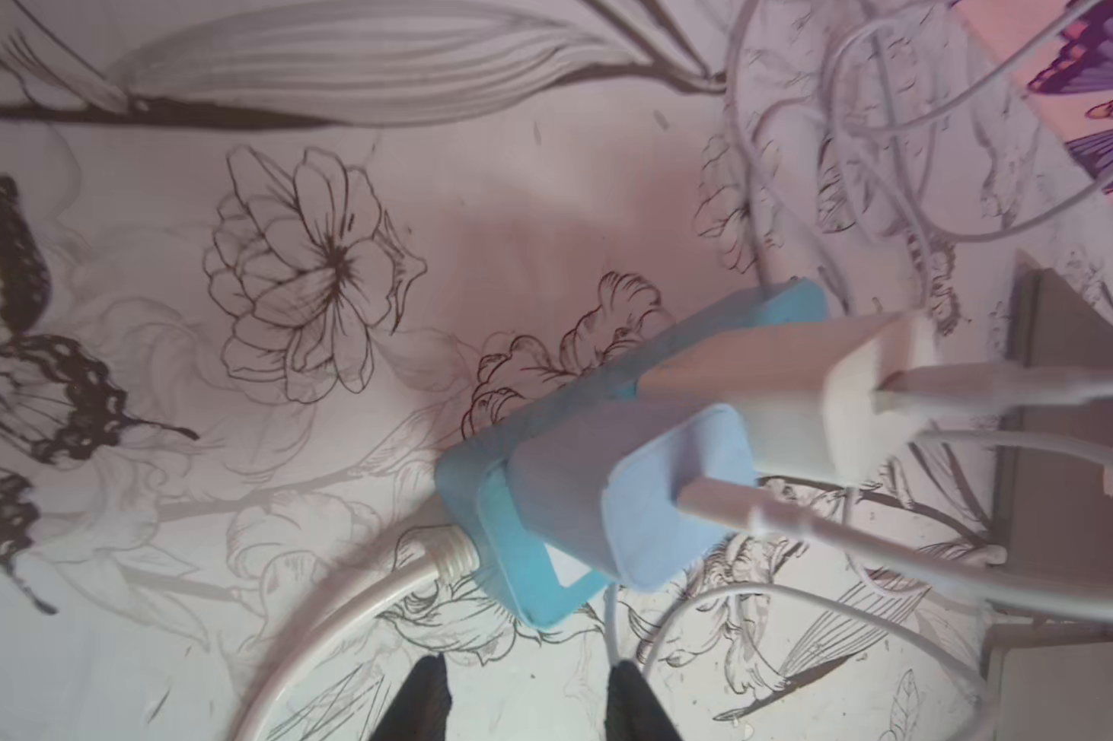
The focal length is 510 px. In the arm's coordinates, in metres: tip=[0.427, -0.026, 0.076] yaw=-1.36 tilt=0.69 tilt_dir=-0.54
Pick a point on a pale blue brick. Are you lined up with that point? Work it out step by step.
Pale blue brick: pixel (630, 496)
Going straight down, the gripper lands at: (424, 584)
Offset right in the image ≈ 0.019 m
Offset up in the image ≈ 0.033 m
Image right, in the arm's axes = (cos(yaw), sin(yaw)) = (cos(-1.36), sin(-1.36)) = (0.209, -0.978)
Image up, in the arm's axes = (-sin(yaw), cos(yaw)) = (0.978, 0.209)
Move = offset right * image right + offset up * image up = 0.019 * (0.209, -0.978) + 0.033 * (0.978, 0.209) = (0.036, -0.012) m
Target = tip + move = (0.427, -0.026) + (0.036, -0.012) = (0.463, -0.038) m
Distance to move = sqrt(0.036^2 + (-0.012)^2) = 0.038 m
Lined up (within 0.02 m)? 0.038 >= 0.02, so no
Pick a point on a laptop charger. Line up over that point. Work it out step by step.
Laptop charger: pixel (773, 394)
Going straight down, the gripper lands at: (424, 584)
Offset right in the image ≈ 0.056 m
Offset up in the image ≈ 0.051 m
Image right, in the arm's axes = (cos(yaw), sin(yaw)) = (cos(-1.36), sin(-1.36)) = (0.209, -0.978)
Image up, in the arm's axes = (-sin(yaw), cos(yaw)) = (0.978, 0.209)
Move = offset right * image right + offset up * image up = 0.056 * (0.209, -0.978) + 0.051 * (0.978, 0.209) = (0.062, -0.044) m
Target = tip + move = (0.427, -0.026) + (0.062, -0.044) = (0.489, -0.070) m
Distance to move = sqrt(0.062^2 + (-0.044)^2) = 0.076 m
Already lined up (within 0.02 m)? 0.076 >= 0.02, so no
